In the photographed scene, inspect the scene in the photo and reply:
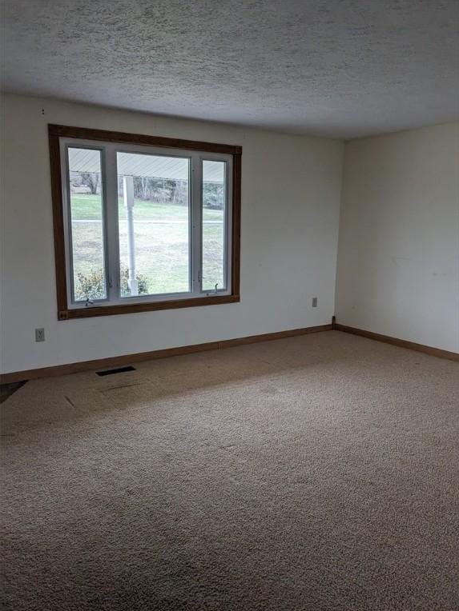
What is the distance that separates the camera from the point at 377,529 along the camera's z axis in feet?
6.88

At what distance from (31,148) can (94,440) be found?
8.05 feet

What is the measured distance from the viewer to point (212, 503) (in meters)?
2.28

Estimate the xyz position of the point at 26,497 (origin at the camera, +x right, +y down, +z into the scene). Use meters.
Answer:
(-1.04, 0.99, 2.31)

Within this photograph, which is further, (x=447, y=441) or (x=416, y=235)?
(x=416, y=235)

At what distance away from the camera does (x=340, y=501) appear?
2.30 metres

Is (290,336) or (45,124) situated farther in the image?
(290,336)

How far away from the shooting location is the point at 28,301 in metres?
3.89

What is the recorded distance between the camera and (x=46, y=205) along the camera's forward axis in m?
3.87

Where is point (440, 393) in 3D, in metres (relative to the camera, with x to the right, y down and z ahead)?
(1.78, 0.74, 3.79)

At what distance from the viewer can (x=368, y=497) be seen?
2.33 metres

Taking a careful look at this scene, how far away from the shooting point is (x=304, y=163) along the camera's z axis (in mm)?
5351

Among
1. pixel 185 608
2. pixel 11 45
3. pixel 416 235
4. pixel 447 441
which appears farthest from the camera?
pixel 416 235

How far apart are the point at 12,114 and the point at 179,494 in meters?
3.19

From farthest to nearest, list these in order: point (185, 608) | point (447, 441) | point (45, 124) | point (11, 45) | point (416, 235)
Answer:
point (416, 235)
point (45, 124)
point (447, 441)
point (11, 45)
point (185, 608)

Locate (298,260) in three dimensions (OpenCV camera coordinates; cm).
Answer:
(85, -56, 553)

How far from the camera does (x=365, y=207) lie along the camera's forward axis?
17.9 ft

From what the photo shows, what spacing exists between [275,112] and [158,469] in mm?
3168

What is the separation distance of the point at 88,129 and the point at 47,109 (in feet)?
1.16

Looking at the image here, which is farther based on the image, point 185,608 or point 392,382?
point 392,382

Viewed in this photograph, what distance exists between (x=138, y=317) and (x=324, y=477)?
101 inches

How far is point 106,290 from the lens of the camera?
4.31m

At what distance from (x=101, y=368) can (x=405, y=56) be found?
11.4 feet
